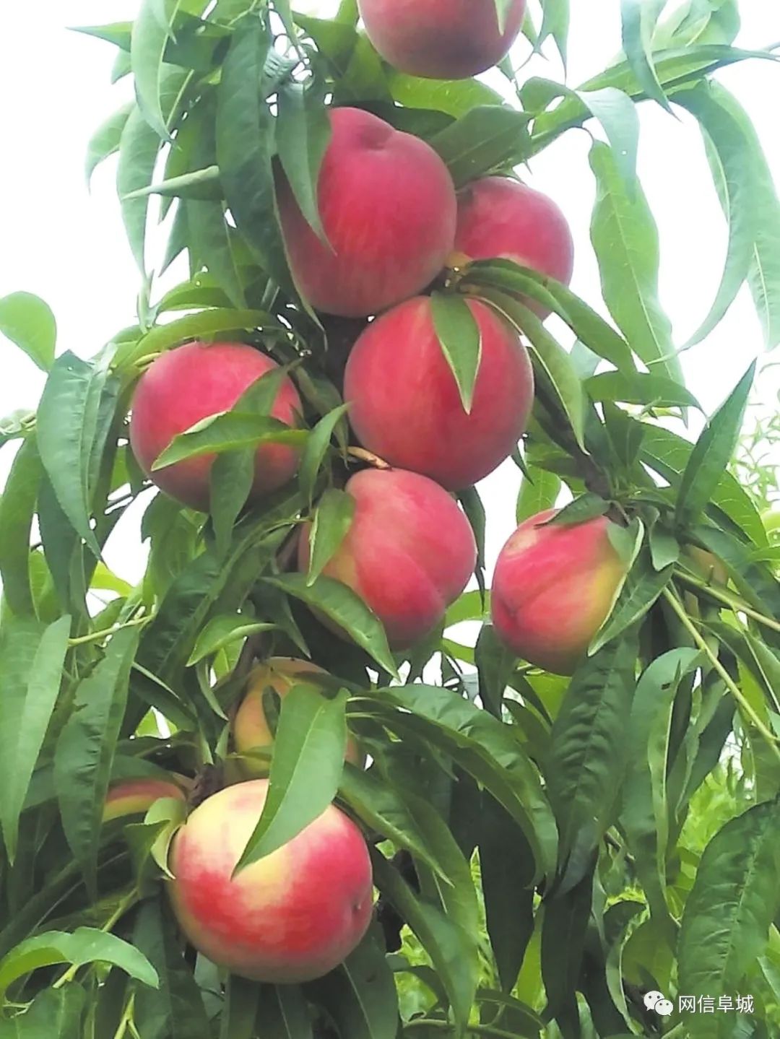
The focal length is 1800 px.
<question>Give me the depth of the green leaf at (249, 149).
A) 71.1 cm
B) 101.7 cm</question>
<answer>A)</answer>
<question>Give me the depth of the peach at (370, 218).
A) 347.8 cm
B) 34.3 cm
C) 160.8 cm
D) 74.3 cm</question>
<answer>D)</answer>
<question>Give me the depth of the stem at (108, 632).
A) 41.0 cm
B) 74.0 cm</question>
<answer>B)</answer>
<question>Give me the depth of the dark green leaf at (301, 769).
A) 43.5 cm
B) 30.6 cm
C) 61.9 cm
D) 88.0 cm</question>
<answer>C)</answer>
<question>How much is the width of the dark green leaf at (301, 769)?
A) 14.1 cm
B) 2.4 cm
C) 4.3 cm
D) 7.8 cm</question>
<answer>B)</answer>
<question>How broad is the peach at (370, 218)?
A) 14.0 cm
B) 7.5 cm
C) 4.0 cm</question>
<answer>B)</answer>
